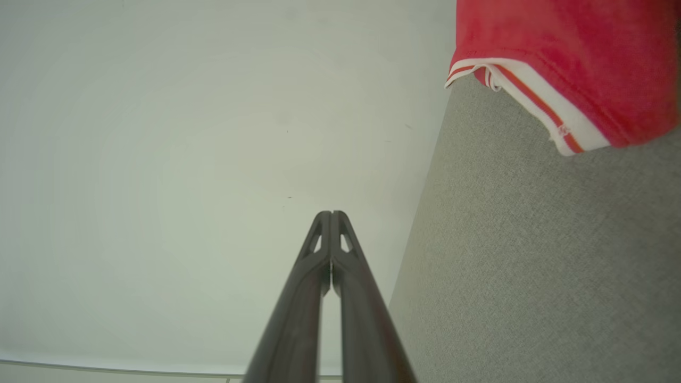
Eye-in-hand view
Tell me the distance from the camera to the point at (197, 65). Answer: about 0.440 m
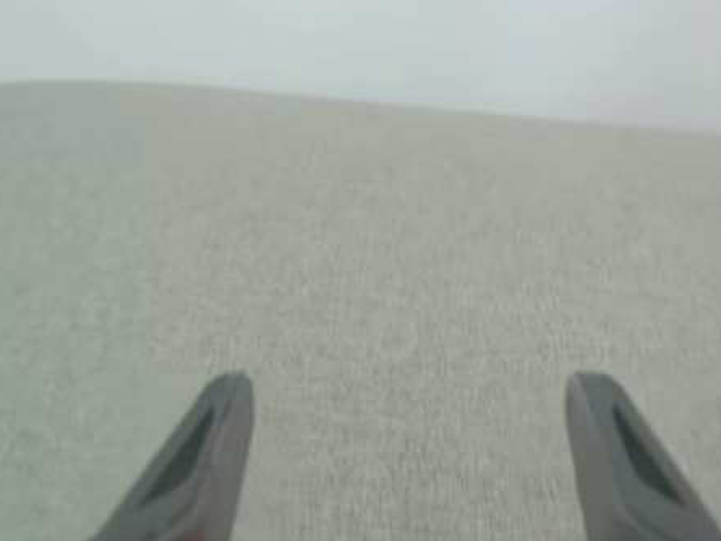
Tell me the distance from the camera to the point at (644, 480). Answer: about 0.085 m
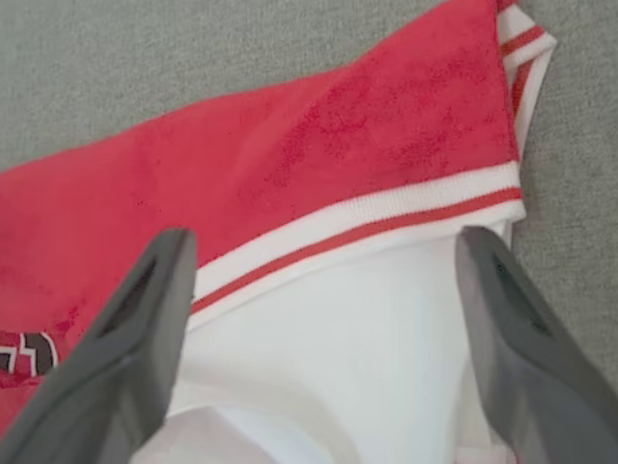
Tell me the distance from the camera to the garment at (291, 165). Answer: about 0.195 m
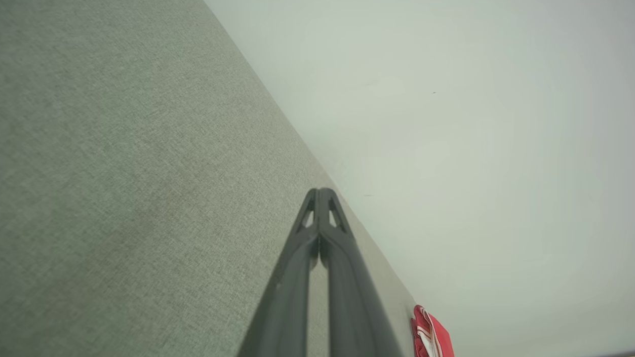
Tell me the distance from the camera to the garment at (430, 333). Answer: about 0.486 m
